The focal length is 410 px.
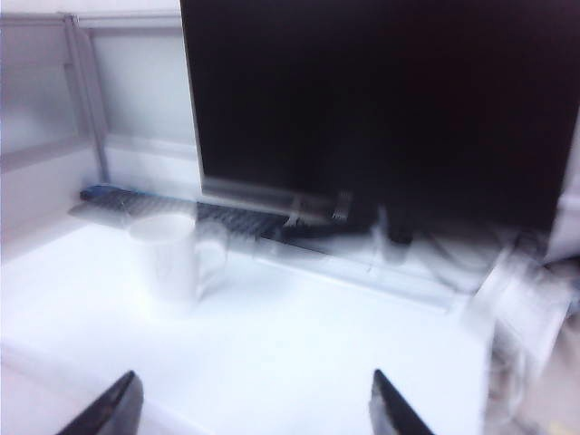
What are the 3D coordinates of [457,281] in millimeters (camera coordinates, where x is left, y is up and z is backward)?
(-226, -91, -577)

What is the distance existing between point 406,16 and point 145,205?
0.557m

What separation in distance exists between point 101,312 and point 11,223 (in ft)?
1.585

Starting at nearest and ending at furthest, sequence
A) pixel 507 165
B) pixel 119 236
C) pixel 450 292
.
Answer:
pixel 507 165
pixel 450 292
pixel 119 236

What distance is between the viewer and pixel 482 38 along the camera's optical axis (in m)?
0.447

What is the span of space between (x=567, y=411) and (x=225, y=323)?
1.312ft

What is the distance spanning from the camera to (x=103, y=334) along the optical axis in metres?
0.492

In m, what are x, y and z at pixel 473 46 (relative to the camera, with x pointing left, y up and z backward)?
(-0.195, 0.186, -0.454)

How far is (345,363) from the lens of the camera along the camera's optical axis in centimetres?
44.3

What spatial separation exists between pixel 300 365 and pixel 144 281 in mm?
240

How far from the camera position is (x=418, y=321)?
505mm

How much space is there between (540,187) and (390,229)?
24.0 cm

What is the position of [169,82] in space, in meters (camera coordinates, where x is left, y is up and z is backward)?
(0.276, 0.296, -0.913)

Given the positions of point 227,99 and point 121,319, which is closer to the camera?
point 121,319

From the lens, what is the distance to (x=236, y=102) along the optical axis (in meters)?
0.638

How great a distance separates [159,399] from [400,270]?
0.364 m

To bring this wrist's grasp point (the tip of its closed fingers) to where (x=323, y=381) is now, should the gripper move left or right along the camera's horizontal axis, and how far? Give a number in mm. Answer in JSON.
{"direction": "right", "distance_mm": 38}

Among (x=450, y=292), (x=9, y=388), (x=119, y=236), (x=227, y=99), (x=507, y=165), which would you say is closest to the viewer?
(x=9, y=388)

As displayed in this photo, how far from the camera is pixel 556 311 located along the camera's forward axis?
0.536 metres

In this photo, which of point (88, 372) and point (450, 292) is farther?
point (450, 292)

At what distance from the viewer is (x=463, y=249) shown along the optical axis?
2.159 feet

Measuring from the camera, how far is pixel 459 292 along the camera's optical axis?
1.816 ft

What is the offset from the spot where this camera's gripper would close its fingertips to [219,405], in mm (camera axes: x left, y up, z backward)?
(63, -145, -301)

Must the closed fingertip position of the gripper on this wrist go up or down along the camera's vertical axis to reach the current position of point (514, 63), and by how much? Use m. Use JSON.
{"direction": "up", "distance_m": 0.200}

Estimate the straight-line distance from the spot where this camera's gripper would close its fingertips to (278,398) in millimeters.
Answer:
339

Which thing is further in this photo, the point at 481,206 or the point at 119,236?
the point at 119,236

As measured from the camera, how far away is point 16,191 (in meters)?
0.889
